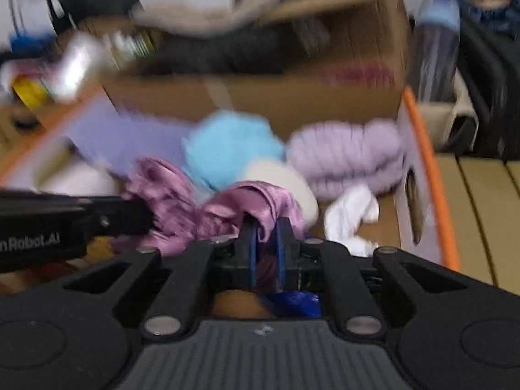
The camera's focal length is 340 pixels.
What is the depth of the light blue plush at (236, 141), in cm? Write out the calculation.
True size ~ 8.3 cm
Edges: (186, 166), (269, 125)
Size in the image = sqrt((269 - 186)**2 + (166 - 125)**2) = 93 px
Distance = focal length * true size / size in the image = 340 * 8.3 / 93 = 30.3 cm
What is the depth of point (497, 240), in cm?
21.9
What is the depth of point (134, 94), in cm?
34.5
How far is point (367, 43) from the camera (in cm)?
43.8
